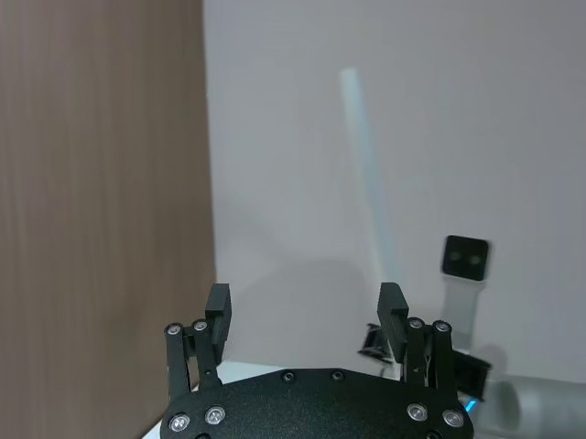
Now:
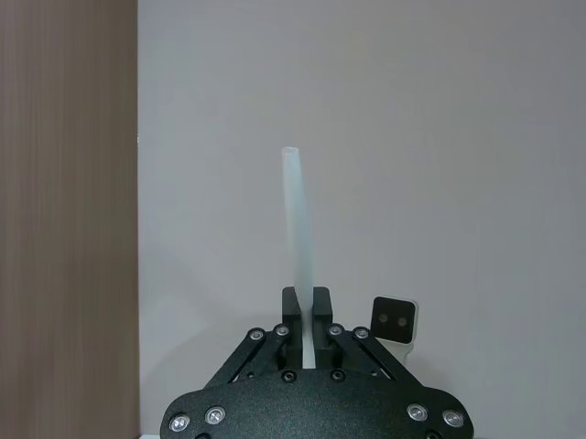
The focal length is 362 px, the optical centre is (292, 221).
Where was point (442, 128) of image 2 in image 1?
[529, 58]
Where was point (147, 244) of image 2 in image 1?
[219, 191]
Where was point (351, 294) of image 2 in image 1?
[417, 239]
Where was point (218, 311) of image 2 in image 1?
[286, 254]
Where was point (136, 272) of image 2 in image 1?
[210, 217]
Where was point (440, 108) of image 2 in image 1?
[528, 34]
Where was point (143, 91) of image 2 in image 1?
[208, 40]
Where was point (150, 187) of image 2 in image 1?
[219, 137]
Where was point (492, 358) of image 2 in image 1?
[570, 308]
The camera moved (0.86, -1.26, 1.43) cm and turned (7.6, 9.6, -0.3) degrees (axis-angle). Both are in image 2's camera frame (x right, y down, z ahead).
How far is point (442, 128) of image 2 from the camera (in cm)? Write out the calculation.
Same point in image 1: (529, 58)
Lens distortion: small
Corrected for the turn = (529, 58) rotated by (-7.6, -9.6, 0.3) degrees = (443, 125)
Parallax in y = 125 − 128 = -3 px, too small to triangulate
Depth ≈ 68.2 cm
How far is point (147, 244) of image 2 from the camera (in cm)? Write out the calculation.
Same point in image 1: (219, 191)
Lens distortion: small
Corrected for the turn = (219, 191) rotated by (-7.6, -9.6, 0.3) degrees = (153, 238)
Parallax in x = 153 − 147 = 6 px, too small to triangulate
Depth ≈ 75.9 cm
